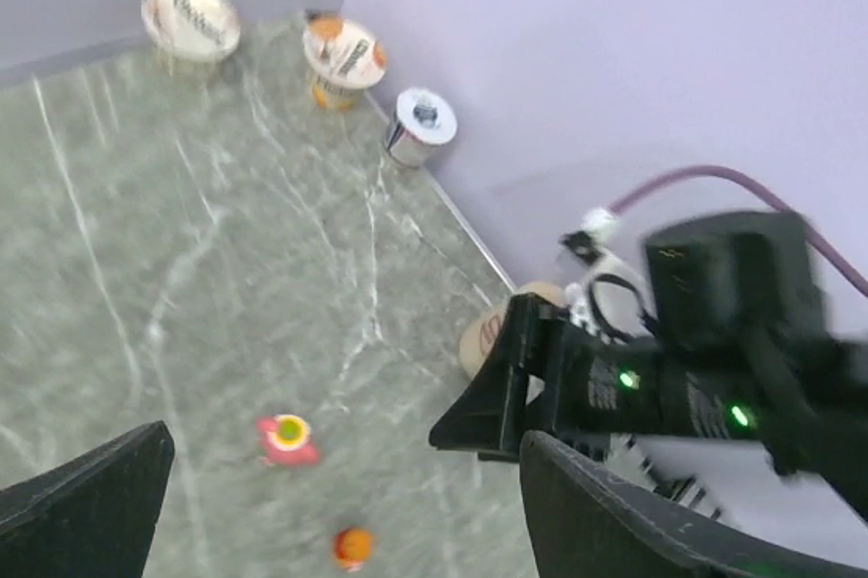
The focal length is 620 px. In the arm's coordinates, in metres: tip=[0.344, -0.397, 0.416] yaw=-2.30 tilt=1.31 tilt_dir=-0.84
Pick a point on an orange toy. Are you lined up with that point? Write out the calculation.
Orange toy: at (353, 544)
Going straight down, the gripper lands at: (167, 567)
Offset right in the image ≈ 0.141 m
Offset up in the image ≈ 0.023 m
Image right, in the arm's axes = (cos(yaw), sin(yaw)) = (cos(-2.30), sin(-2.30)) = (-0.666, -0.746)
Image up, in the arm's axes = (-sin(yaw), cos(yaw)) = (0.746, -0.666)
Move = offset right × image right + offset up × image up = 0.141 × (-0.666, -0.746) + 0.023 × (0.746, -0.666) = (-0.077, -0.121) m
New position = tip + move = (0.344, -0.397) + (-0.077, -0.121) = (0.267, -0.518) m
Distance to move = √((-0.077)² + (-0.121)²) = 0.143 m
Lined up (within 0.02 m)? 0.143 ≥ 0.02, so no
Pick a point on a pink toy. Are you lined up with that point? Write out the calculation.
Pink toy: at (286, 442)
Going straight down, the gripper lands at: (167, 567)
Offset right in the image ≈ 0.073 m
Offset up in the image ≈ 0.096 m
Image right, in the arm's axes = (cos(yaw), sin(yaw)) = (cos(-2.30), sin(-2.30)) = (-0.666, -0.746)
Image up, in the arm's axes = (-sin(yaw), cos(yaw)) = (0.746, -0.666)
Move = offset right × image right + offset up × image up = 0.073 × (-0.666, -0.746) + 0.096 × (0.746, -0.666) = (0.023, -0.118) m
New position = tip + move = (0.344, -0.397) + (0.023, -0.118) = (0.367, -0.515) m
Distance to move = √(0.023² + (-0.118)²) = 0.120 m
Lined up (within 0.02 m)? 0.120 ≥ 0.02, so no
